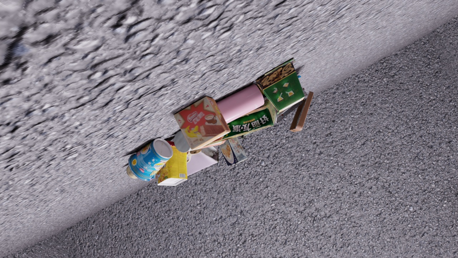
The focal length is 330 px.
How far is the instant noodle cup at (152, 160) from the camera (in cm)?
97.5
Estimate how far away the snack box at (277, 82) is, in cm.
90.6
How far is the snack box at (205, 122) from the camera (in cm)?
78.8
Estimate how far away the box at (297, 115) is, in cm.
113.3
